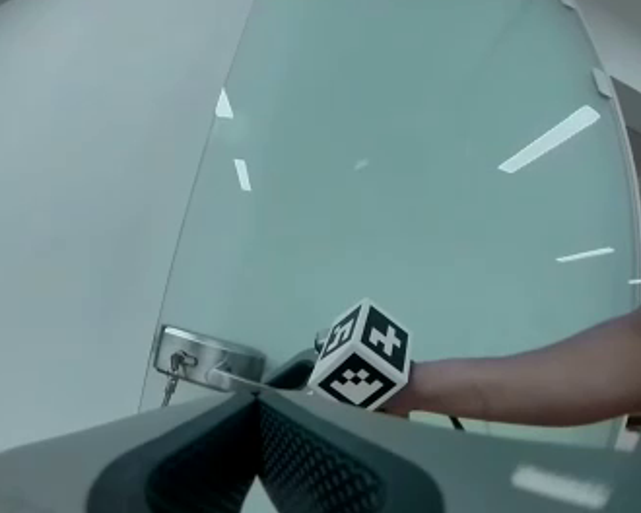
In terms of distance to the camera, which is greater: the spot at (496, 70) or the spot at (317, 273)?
the spot at (496, 70)
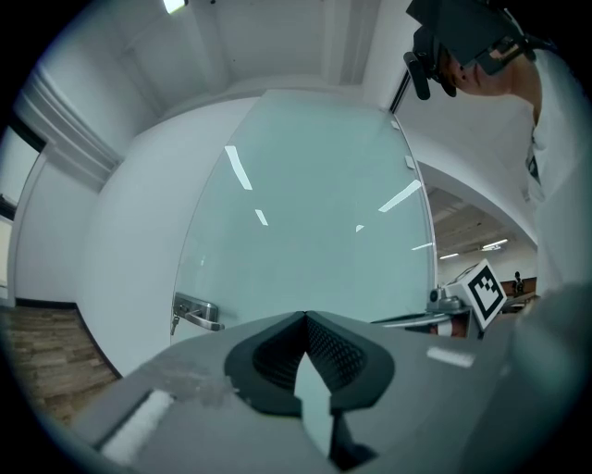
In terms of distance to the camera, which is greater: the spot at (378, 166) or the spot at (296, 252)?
the spot at (378, 166)
